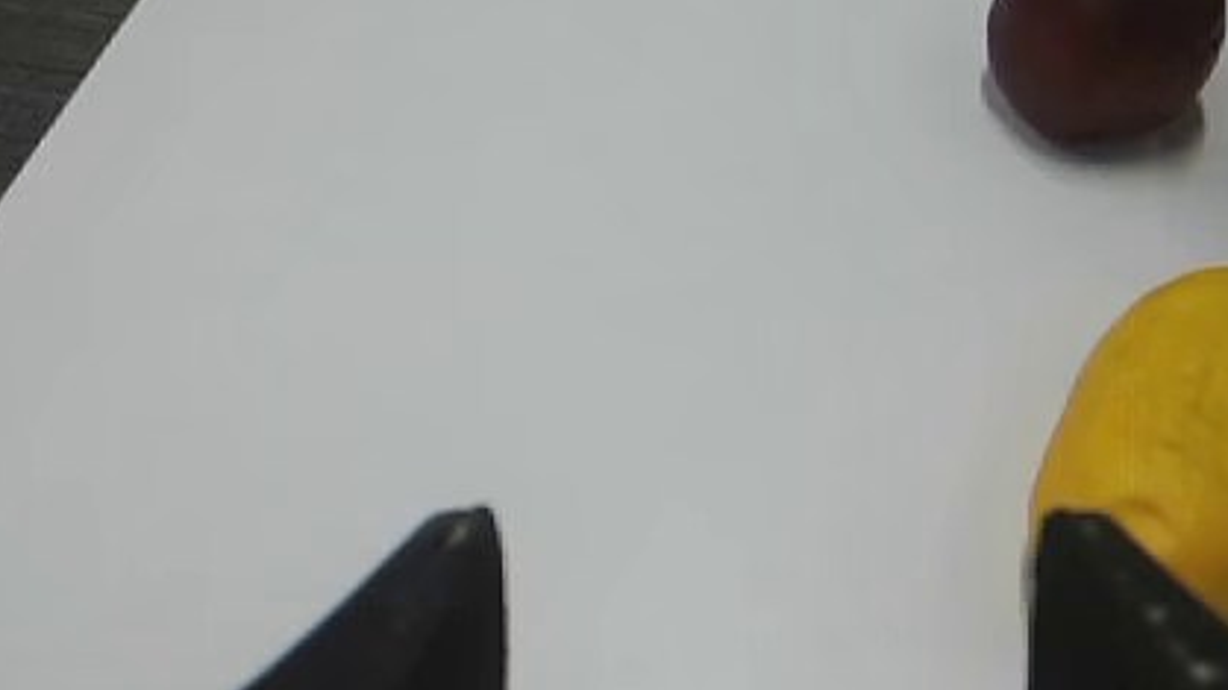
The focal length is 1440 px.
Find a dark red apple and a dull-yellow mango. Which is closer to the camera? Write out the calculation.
Dark red apple: pixel (1109, 10), depth ≈ 41.5 cm
Dull-yellow mango: pixel (1191, 427), depth ≈ 33.5 cm
Compare the depths: 33.5 < 41.5
Answer: dull-yellow mango
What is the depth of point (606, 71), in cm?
47.6
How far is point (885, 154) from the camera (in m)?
0.454
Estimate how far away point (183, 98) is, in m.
0.469
